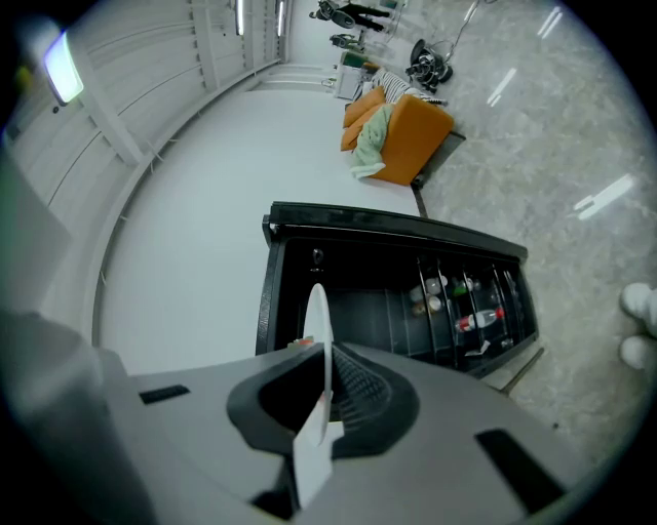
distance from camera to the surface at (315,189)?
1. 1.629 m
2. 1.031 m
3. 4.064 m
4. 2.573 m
2
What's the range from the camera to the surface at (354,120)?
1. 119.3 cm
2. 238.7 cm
1
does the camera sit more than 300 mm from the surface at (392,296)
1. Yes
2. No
1
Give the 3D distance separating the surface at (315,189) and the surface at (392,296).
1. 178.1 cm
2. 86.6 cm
2
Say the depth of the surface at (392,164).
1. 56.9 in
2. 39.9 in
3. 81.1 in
2
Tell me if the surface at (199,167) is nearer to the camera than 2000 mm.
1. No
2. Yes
2
